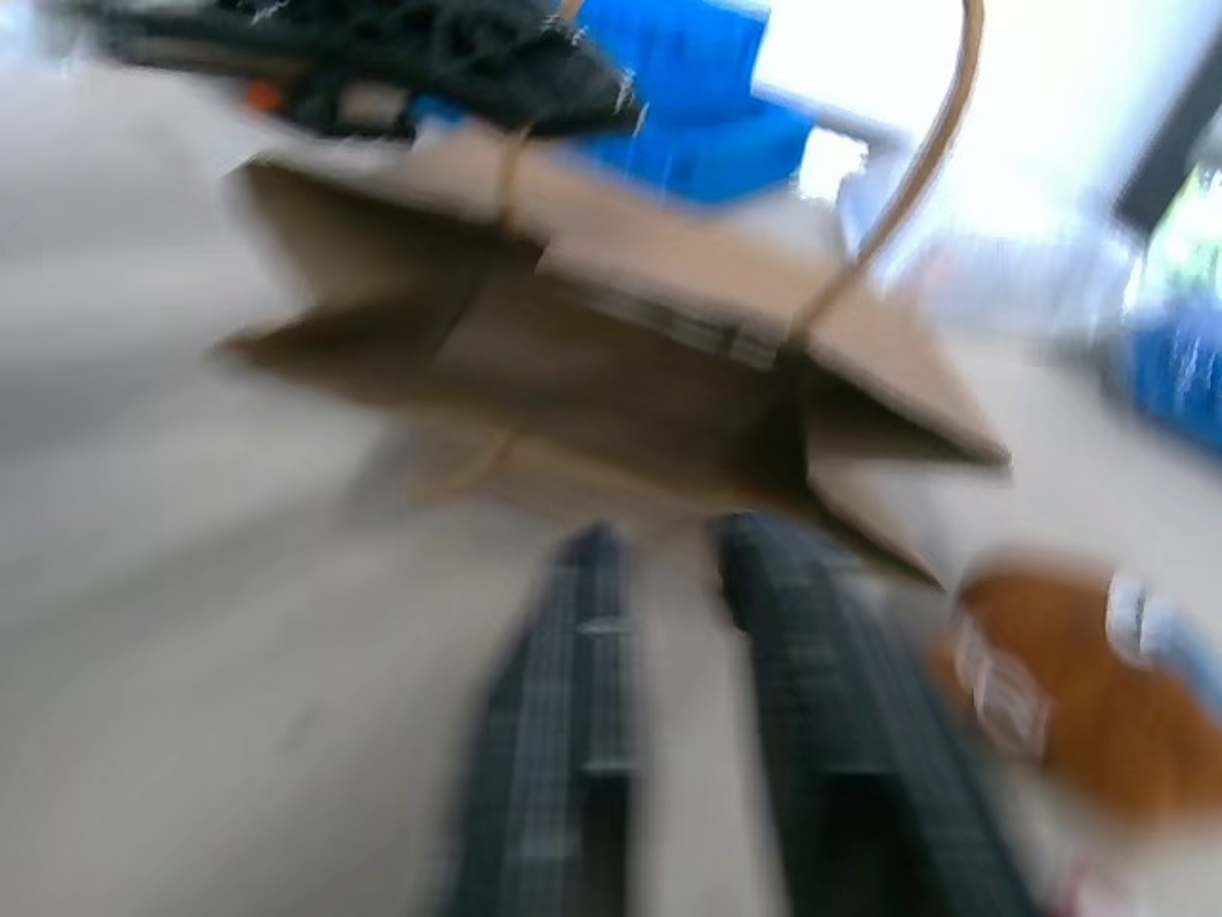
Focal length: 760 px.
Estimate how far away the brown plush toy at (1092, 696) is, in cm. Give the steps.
Real size ≈ 5.7 cm
Endpoints: (1049, 770), (1150, 601)
Size in the image = sqrt((1150 - 1049)^2 + (770 - 601)^2) = 197 px
Depth = focal length * real size / size in the image = 760 * 5.7 / 197 = 22.0 cm
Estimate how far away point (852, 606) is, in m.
0.074
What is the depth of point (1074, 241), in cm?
46.3
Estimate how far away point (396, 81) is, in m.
0.161
